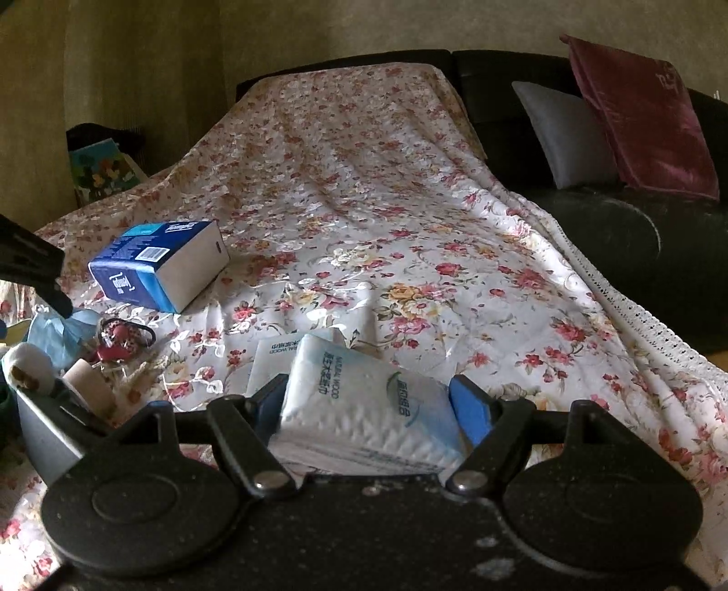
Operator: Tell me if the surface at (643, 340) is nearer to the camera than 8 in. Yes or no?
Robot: No
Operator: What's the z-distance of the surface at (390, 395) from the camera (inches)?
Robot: It's 4.5 in away.
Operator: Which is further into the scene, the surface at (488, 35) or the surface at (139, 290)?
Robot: I think the surface at (488, 35).
